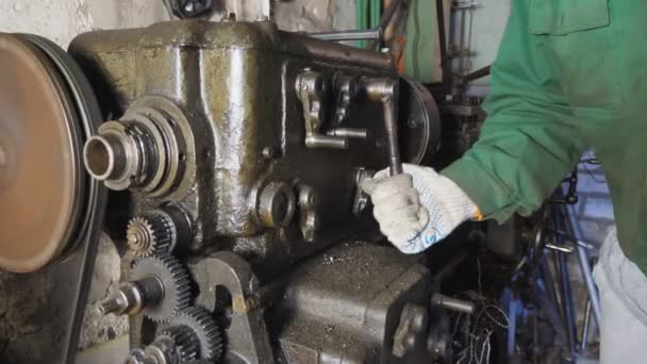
* **the white knitted glove at pixel (417, 207) → the machine gear at pixel (169, 284) length:** 14.5 inches
* **the white knitted glove width (real):** 5.0 inches
* **the white knitted glove-the machine gear at pixel (169, 284) closer to camera:** the machine gear
